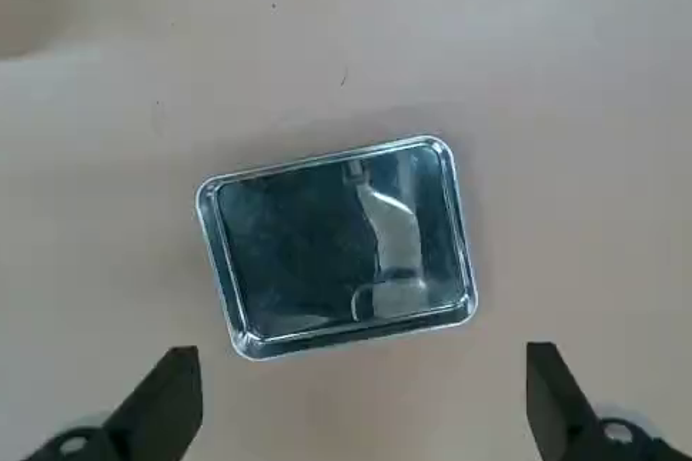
Which side of the fingers is the metal tray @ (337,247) on, and how far over? Round it. left: 2 in
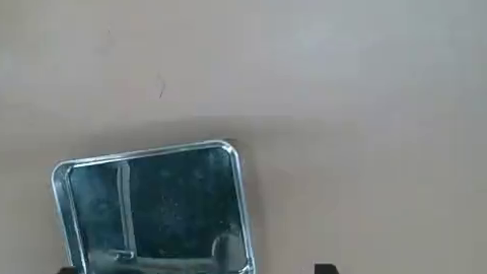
Which side of the fingers is the metal tray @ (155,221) on, and how far over? Round it. left: 3 in
